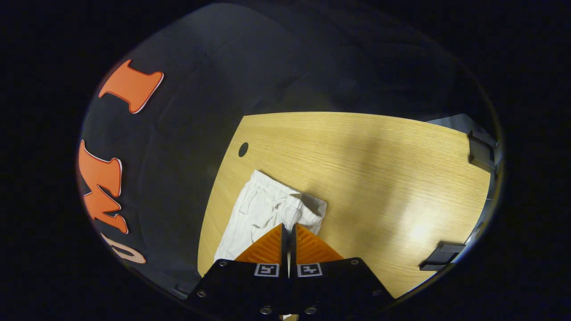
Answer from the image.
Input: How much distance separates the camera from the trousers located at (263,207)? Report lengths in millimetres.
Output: About 284 mm.
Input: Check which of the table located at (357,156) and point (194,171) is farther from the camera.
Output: point (194,171)
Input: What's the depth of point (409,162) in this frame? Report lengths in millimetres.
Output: Approximately 143 mm.
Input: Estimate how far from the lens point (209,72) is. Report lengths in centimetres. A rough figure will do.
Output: About 36 cm from the camera.
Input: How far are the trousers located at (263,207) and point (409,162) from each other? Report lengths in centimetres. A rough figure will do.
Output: My estimate is 28 cm.
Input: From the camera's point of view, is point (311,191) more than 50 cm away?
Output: No
